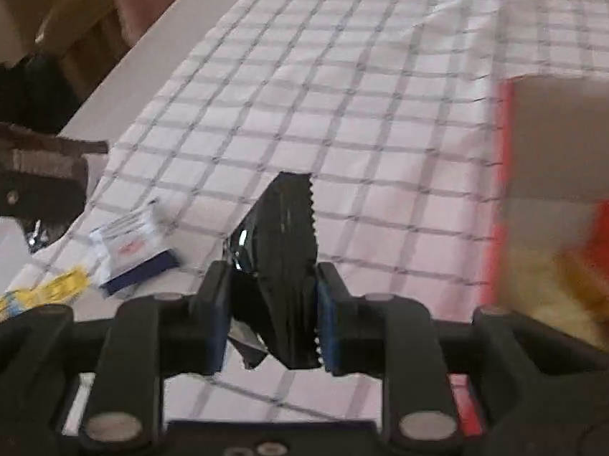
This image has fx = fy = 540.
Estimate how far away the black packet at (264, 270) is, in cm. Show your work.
Physical size ~ 2.0 cm
Opposite edges: (232, 272), (314, 269)
Size in the image = sqrt((314 - 232)**2 + (272 - 269)**2) = 82 px
Depth = focal length * physical size / size in the image = 540 * 2.0 / 82 = 13.2 cm
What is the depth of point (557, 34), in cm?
51.7
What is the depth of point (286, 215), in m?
0.130
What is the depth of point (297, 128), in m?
0.494
